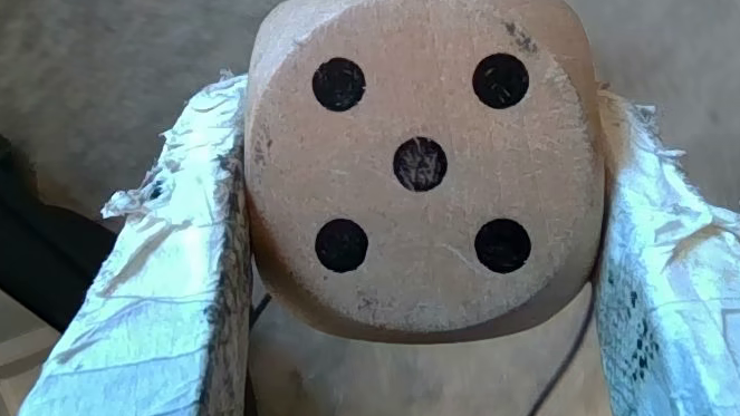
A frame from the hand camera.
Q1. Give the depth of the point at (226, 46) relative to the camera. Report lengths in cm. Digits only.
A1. 54.2

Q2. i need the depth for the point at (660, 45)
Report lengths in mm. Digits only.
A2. 540

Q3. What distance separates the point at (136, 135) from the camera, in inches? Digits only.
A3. 22.4

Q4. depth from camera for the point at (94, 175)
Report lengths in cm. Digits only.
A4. 57.8

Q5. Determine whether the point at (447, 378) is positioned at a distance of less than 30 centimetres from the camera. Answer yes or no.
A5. no

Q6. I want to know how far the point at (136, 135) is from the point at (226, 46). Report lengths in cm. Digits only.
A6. 10.4

